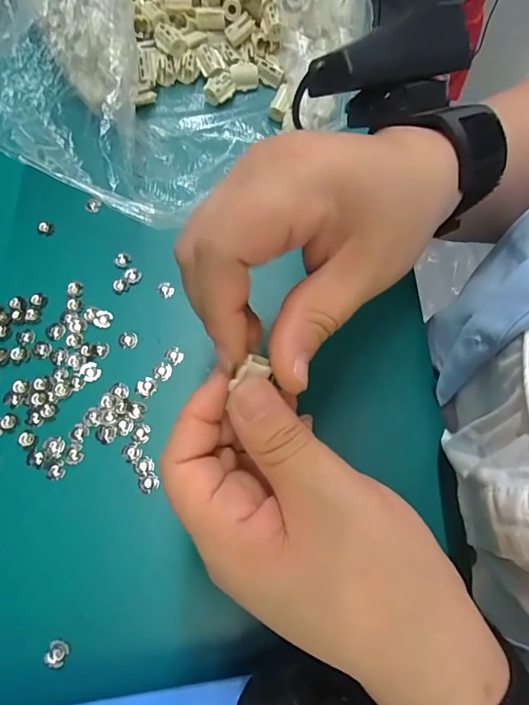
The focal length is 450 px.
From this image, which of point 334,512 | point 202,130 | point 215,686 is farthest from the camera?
point 202,130

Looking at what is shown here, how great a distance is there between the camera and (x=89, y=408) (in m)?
0.25

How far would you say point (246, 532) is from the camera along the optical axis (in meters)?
0.14

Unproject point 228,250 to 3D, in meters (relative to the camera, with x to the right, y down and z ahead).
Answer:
(-0.011, -0.031, 0.137)

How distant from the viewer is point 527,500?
15.8 centimetres

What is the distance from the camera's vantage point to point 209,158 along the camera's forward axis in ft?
1.03

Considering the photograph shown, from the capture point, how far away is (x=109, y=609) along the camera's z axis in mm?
216

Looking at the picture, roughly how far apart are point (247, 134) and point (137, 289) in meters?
0.14

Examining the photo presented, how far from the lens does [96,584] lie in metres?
0.22

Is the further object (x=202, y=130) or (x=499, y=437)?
(x=202, y=130)

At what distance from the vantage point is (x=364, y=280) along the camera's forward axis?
0.16 m

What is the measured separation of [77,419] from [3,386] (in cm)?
4.7

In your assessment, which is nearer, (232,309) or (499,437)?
(232,309)

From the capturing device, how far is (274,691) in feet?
0.48

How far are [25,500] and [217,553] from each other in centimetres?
13.9

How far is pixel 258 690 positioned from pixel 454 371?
0.17 m

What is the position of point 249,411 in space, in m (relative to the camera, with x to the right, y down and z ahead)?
(-0.005, 0.020, 0.150)

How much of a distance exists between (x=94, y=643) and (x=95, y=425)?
10.3cm

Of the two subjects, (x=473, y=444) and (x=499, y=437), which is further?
(x=473, y=444)

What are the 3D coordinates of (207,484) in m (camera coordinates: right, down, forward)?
(-0.019, 0.044, 0.149)

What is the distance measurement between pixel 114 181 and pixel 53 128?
50mm

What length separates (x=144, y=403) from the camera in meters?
0.25

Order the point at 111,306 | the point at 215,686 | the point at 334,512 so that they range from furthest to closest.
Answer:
the point at 111,306 > the point at 215,686 > the point at 334,512
